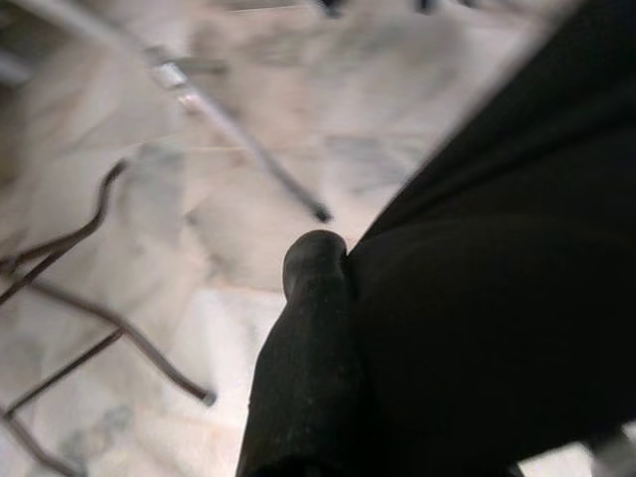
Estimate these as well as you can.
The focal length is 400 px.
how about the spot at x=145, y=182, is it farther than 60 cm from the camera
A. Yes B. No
A
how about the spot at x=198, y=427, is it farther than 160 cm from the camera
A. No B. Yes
A
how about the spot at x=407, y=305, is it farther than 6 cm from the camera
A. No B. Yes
B
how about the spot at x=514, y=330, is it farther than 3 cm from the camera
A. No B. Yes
B
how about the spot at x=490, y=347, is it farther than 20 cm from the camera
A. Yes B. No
B
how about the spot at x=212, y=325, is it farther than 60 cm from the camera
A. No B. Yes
B
